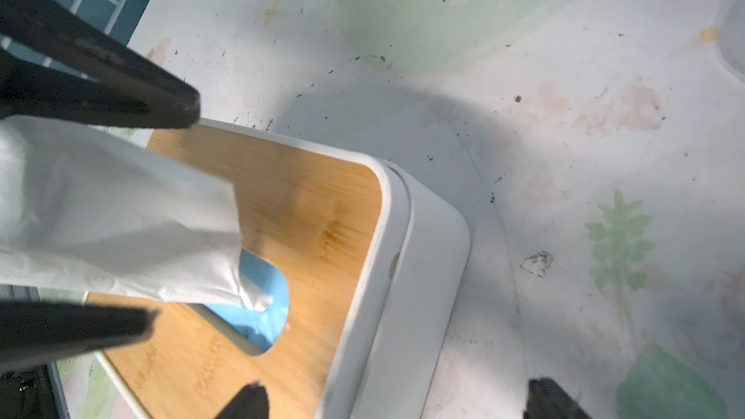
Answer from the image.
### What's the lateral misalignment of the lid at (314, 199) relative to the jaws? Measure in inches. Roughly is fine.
left by 1

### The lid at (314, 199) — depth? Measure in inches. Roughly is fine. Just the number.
5

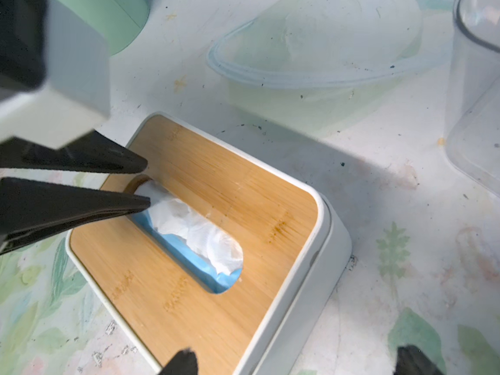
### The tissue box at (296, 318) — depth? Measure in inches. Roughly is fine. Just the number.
7

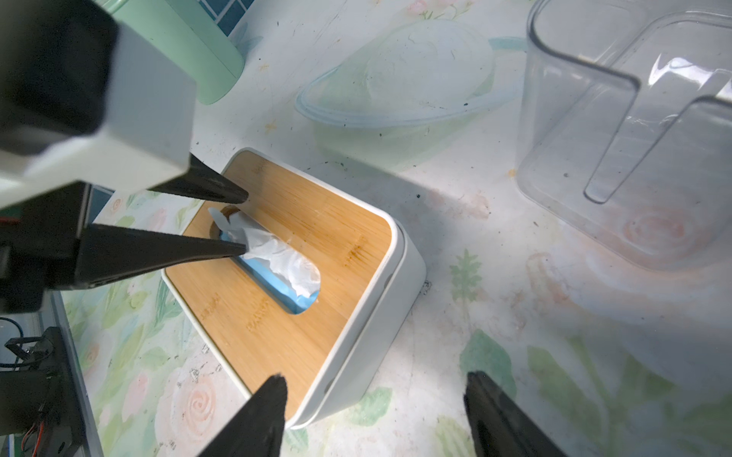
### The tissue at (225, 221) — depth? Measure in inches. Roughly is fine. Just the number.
7

